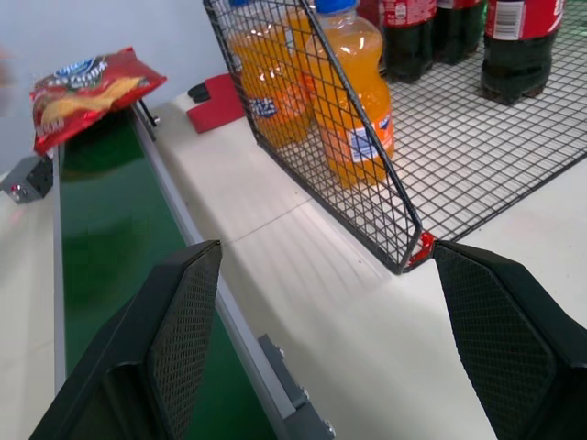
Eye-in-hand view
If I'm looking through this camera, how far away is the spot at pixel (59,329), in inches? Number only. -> 7.8
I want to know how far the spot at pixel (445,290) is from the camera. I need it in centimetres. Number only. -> 10.0
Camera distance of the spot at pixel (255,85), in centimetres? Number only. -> 36.2
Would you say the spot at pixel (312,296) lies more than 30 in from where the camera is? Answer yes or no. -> no
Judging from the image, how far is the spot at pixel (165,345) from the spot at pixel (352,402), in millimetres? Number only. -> 173
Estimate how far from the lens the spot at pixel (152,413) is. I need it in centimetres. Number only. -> 6.1
